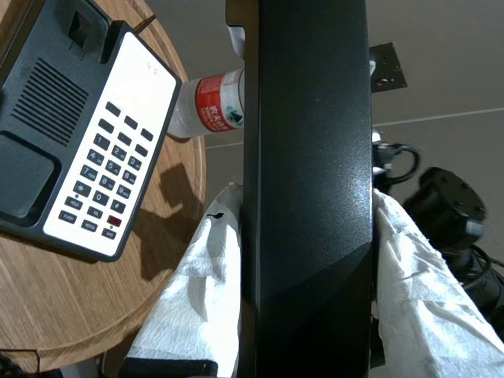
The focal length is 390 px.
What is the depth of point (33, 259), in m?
0.33
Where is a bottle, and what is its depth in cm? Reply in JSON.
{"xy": [208, 111], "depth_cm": 42.5}
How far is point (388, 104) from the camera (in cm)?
92.3
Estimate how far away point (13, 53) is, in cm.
27.9
